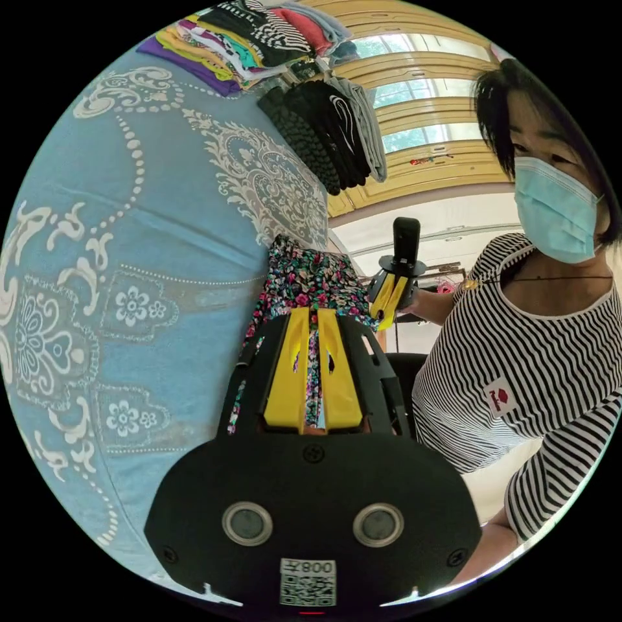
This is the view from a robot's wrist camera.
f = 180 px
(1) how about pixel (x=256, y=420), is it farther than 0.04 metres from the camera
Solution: Yes.
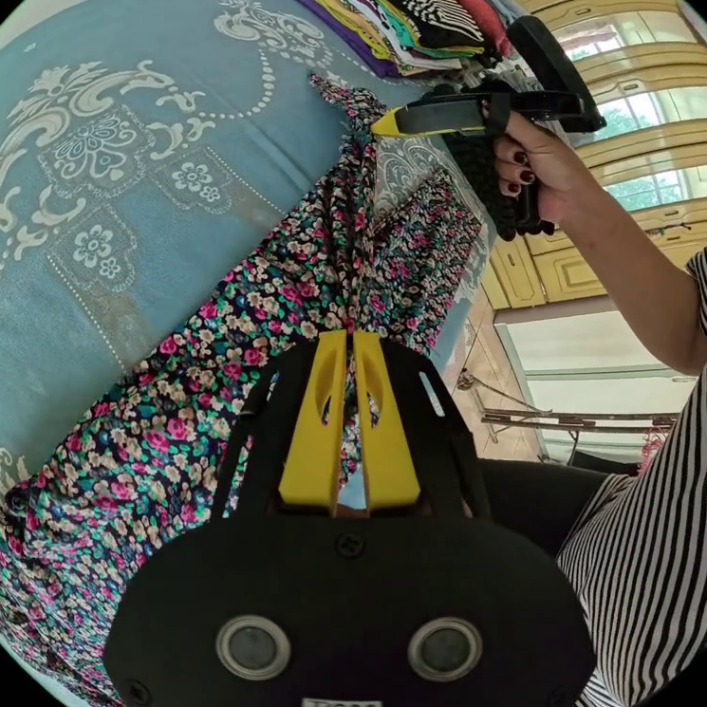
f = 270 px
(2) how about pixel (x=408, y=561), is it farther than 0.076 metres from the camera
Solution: No.
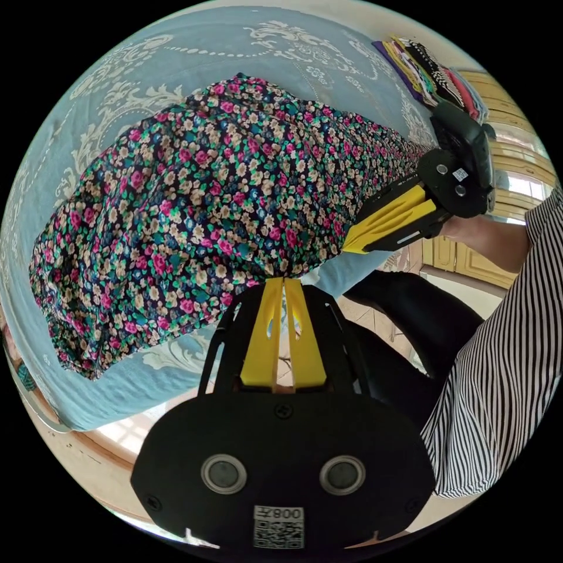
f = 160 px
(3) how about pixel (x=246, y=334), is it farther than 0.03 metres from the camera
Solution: Yes.
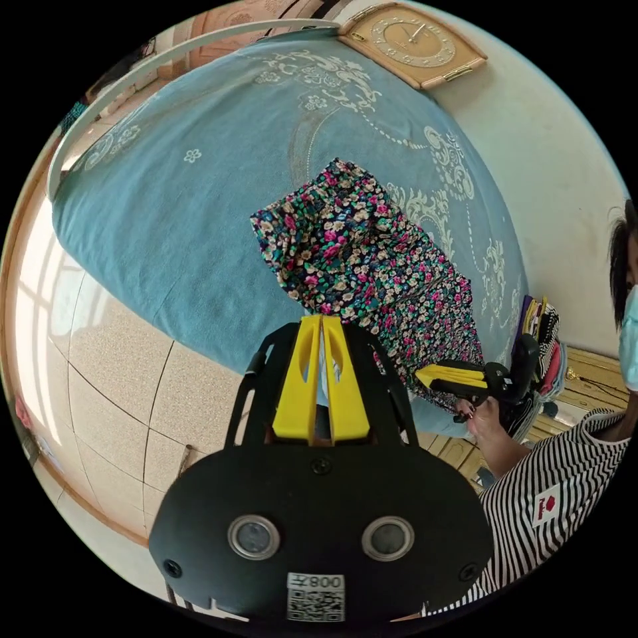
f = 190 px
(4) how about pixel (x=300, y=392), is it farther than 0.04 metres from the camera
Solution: Yes.
